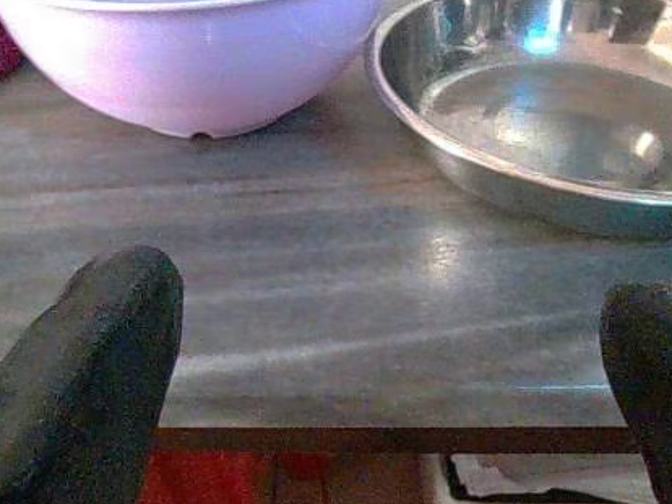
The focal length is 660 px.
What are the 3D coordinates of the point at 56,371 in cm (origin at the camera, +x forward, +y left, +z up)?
(6.6, 2.8, -1.2)

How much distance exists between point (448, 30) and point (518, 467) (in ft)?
1.684

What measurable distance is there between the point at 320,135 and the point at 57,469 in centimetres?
19.0

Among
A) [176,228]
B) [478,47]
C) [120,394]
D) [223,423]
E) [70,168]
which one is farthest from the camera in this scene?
[478,47]

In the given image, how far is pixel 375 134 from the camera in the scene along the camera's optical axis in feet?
0.788

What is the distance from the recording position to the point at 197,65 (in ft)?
0.627

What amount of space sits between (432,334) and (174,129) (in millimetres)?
113

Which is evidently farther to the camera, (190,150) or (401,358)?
(190,150)

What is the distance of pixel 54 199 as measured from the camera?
0.213 metres

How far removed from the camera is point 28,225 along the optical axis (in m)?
0.203

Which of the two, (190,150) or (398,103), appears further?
(190,150)

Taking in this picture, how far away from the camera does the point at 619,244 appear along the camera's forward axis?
0.198 m

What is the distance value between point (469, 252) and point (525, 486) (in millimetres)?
530

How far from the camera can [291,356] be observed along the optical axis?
6.52 inches

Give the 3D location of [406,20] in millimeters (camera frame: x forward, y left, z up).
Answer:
(252, -28, 90)

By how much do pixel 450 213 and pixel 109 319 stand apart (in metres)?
0.148

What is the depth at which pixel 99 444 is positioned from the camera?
7.0 cm

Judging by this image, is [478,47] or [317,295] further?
[478,47]

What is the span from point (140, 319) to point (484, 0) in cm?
23.5

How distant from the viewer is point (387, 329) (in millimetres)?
173

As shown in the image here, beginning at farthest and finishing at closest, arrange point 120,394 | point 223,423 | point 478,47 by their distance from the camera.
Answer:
point 478,47
point 223,423
point 120,394

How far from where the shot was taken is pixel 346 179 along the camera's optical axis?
0.220 meters

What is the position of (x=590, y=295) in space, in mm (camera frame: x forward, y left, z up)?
(182, -72, -12)
